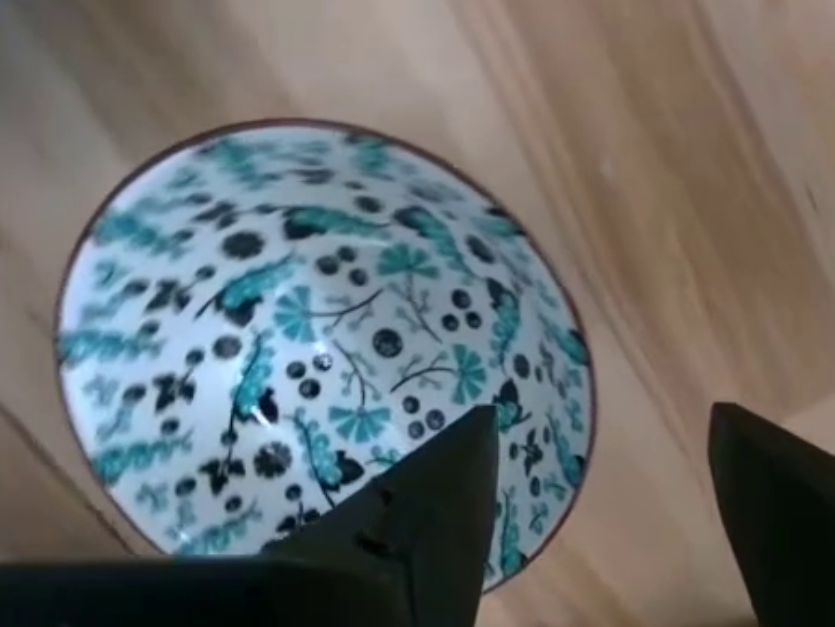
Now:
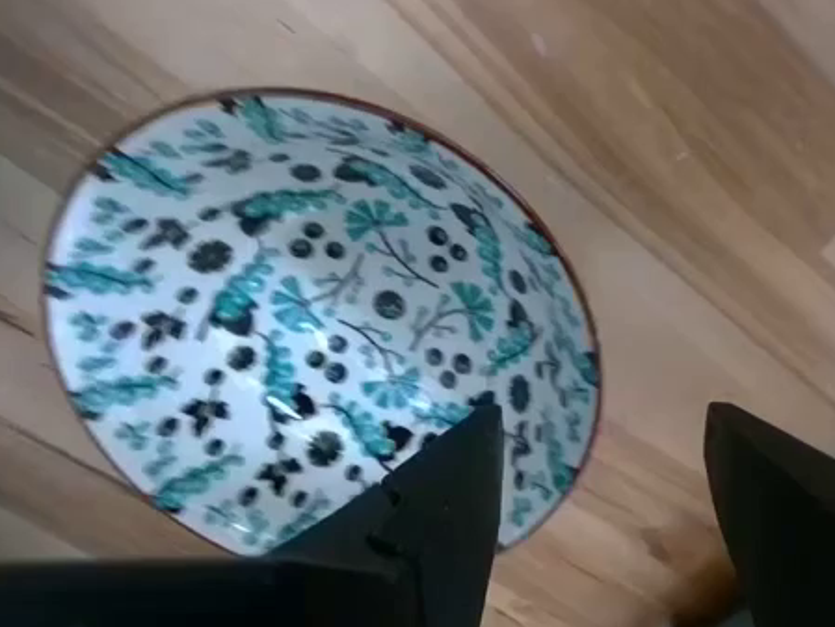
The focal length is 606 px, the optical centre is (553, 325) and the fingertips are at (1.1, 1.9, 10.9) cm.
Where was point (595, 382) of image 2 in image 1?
[575, 484]
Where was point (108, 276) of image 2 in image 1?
[149, 235]
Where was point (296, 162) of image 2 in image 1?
[366, 194]
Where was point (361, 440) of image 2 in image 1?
[311, 462]
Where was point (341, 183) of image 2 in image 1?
[394, 223]
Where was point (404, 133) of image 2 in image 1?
[498, 219]
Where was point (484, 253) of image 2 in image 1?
[498, 329]
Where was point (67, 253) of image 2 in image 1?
[128, 206]
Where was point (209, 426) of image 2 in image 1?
[171, 405]
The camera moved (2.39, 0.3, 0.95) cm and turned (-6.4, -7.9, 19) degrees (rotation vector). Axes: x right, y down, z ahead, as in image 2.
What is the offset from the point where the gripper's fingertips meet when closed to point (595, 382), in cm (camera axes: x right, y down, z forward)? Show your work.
Match in image 1: (575, 484)
Lens distortion: small
With the camera's turn undone = (575, 484) rotated by (6.4, 7.9, -19) degrees = (697, 388)
Parallax in x = 697 - 595 = 102 px
Pixels from centre = 697 - 553 = 144 px
Depth = (focal length * move right - pixels from centre * move ahead) / parallax = (606 * 2.39 - 144 * 0.95) / 102 = (1448.34 - 136.8) / 102 = 1311.54 / 102 = 12.9 cm
Right of the camera = (x - centre x) * depth / focal length = (595 - 553) * 12.9 / 606 = 0.9 cm
Down from the camera = (y - centre y) * depth / focal length = (382 - 325) * 12.9 / 606 = 1.2 cm
Offset = (right, down, depth) - fingertips = (0.9, 1.2, 12.9) - (1.1, 1.9, 10.9) = (-0.2, -0.7, 2.0) cm
Would closing now pinch that exact spot? no
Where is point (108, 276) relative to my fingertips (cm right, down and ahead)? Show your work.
Match in image 1: (149, 235)
Lens distortion: small
With the camera's turn undone = (149, 235) rotated by (6.4, 7.9, -19) degrees = (239, 291)
Parallax in x = 239 - 108 = 131 px
Pixels from centre = 239 - 553 = -314 px
Depth = (focal length * move right - pixels from centre * move ahead) / parallax = (606 * 2.39 - (-314) * 0.95) / 131 = (1448.34 - (-298.3)) / 131 = 1746.64 / 131 = 13.3 cm
Right of the camera ≈ -9.9 cm
Down from the camera ≈ -1.1 cm
Offset = (right, down, depth) - fingertips = (-9.9, -1.1, 13.3) - (1.1, 1.9, 10.9) = (-11.0, -3.0, 2.4) cm
Would closing now pinch that exact spot? no
